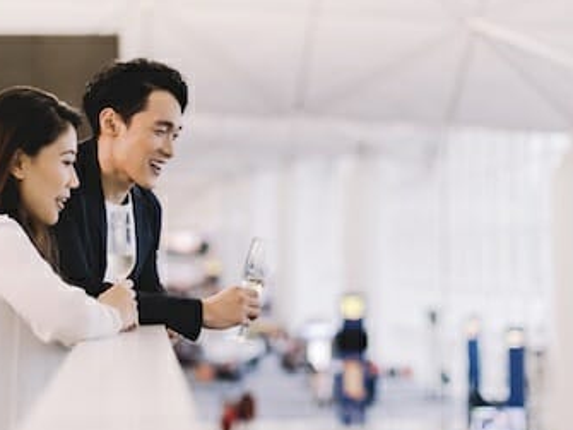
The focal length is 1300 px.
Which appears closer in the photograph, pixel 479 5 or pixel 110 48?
pixel 110 48

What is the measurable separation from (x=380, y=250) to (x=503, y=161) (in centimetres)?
1111

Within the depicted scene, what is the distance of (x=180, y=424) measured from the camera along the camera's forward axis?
2.61m

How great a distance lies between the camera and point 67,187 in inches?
155

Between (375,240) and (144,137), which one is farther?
(375,240)

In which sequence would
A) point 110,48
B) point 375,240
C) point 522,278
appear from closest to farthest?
point 110,48 → point 522,278 → point 375,240

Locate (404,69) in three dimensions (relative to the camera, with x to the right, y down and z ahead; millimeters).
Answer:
(2484, -3070, 27526)

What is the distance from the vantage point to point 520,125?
29.8 metres

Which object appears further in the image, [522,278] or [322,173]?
[322,173]

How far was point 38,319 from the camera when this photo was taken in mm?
3350

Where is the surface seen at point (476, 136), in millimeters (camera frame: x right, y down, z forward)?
(6423, -2679, 44523)

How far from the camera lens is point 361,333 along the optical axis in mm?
36793

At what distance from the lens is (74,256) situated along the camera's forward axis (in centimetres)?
438

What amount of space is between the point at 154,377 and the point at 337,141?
46.3m

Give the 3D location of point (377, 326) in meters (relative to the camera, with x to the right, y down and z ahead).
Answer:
(3.58, 4.40, 52.05)

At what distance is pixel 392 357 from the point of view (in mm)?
54195

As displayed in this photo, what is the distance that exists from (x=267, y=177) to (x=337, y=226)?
12.1 metres

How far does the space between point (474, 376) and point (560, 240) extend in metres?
12.2

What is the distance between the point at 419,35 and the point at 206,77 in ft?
15.4

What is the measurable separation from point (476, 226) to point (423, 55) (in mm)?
18527

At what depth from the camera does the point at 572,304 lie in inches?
1070

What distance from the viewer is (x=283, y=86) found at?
2819 centimetres

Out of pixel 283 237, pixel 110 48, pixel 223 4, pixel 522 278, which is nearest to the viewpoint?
pixel 110 48
